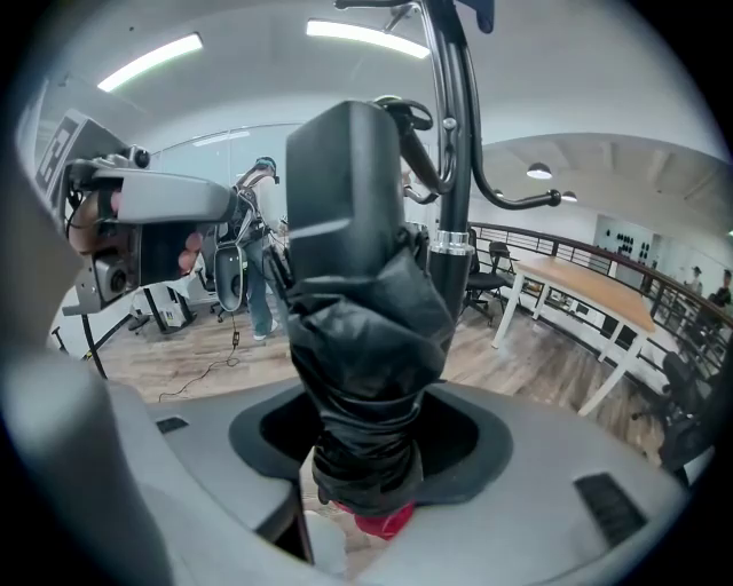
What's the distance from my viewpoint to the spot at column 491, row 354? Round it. About 123 cm
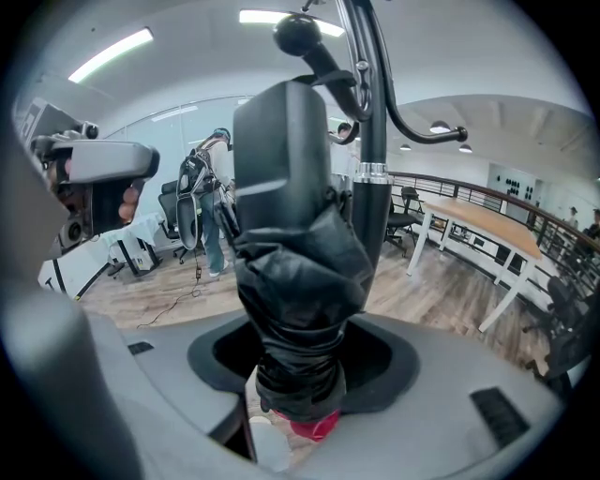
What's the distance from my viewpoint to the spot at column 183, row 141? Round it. About 169 cm
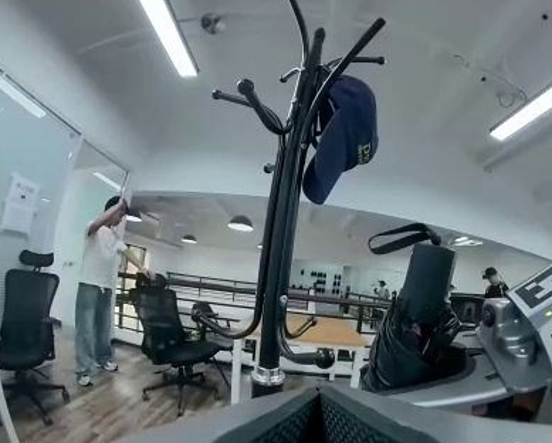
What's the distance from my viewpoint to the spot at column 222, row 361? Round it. About 223 cm
